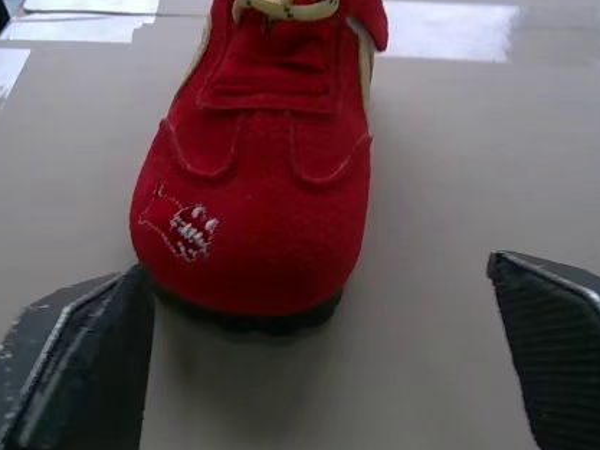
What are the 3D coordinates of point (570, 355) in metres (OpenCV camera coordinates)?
(0.037, 0.018, 0.078)

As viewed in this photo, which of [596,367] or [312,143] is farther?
[312,143]

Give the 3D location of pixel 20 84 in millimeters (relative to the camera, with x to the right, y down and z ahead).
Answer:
(-131, -67, 259)

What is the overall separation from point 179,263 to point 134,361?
8.5cm

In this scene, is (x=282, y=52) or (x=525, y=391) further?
(x=282, y=52)

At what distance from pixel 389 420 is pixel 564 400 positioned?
7.7 centimetres

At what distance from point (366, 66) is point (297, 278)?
9.3cm

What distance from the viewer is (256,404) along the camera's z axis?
6.00 inches

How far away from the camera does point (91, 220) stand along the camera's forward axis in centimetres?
19.8

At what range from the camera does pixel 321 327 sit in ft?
0.564

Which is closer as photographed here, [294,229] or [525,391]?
[525,391]

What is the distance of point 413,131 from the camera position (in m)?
0.243

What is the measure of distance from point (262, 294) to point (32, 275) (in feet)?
0.258

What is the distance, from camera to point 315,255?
16.2 cm

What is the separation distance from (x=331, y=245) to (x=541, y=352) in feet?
0.279

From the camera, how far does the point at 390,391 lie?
0.511 feet

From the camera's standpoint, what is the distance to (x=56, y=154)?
8.82 inches

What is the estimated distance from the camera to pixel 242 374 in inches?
6.25

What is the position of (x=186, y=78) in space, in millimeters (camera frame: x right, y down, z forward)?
(-43, -56, 215)

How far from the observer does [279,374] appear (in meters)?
0.159

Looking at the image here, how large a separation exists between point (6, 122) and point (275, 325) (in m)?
0.157
